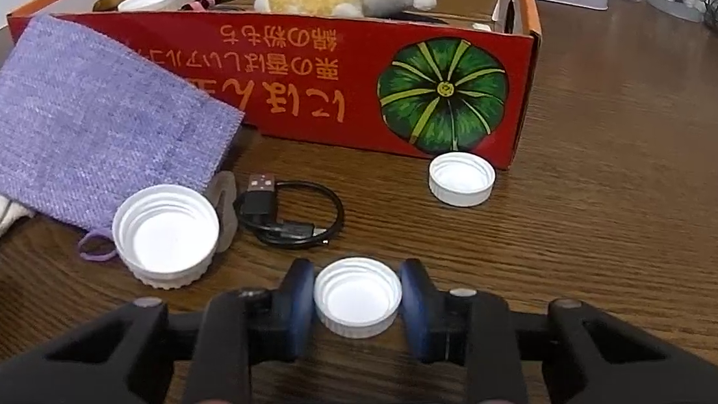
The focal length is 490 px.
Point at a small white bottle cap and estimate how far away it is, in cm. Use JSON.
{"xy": [357, 304], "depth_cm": 14.0}
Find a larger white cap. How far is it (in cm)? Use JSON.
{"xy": [166, 234], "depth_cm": 16.9}
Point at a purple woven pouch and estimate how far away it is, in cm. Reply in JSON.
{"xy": [96, 129], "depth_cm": 20.5}
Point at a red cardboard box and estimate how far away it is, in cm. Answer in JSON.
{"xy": [357, 90], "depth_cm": 22.4}
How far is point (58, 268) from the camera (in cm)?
17.4
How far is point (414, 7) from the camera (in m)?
0.296
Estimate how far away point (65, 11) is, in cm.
30.5
